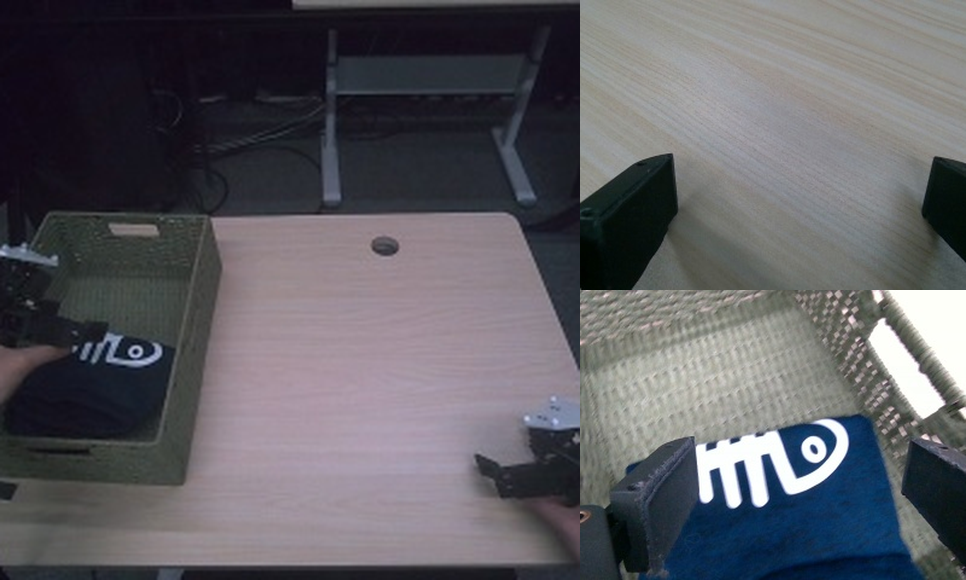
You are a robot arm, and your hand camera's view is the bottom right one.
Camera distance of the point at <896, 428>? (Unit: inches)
Roughly 9.1 inches.
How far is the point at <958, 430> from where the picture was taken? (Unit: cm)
Roughly 16.8 centimetres.
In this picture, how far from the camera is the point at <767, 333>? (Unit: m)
Roughly 0.305 metres.
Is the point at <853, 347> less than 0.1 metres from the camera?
No.
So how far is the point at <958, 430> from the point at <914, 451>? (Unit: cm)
Roughly 10.6 centimetres.
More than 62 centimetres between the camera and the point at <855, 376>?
No.
